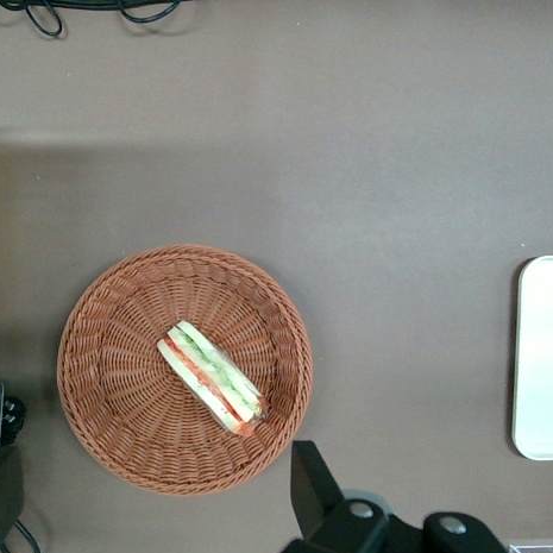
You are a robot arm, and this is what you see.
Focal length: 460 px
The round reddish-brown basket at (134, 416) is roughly 0.29 metres across.
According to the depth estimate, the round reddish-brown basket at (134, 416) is 0.57 metres from the camera.
